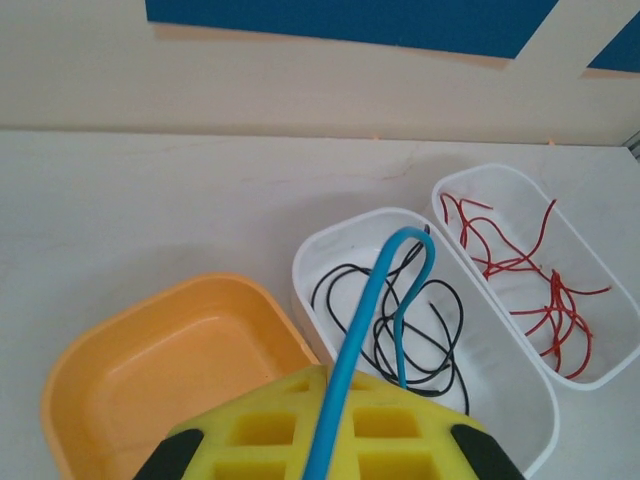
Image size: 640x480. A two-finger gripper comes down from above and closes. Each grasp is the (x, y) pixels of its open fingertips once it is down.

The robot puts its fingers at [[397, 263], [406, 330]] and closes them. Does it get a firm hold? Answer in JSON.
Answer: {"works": true}

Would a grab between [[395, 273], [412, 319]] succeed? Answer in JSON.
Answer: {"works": true}

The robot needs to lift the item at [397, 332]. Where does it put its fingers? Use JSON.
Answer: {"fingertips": [[408, 279], [410, 315]]}

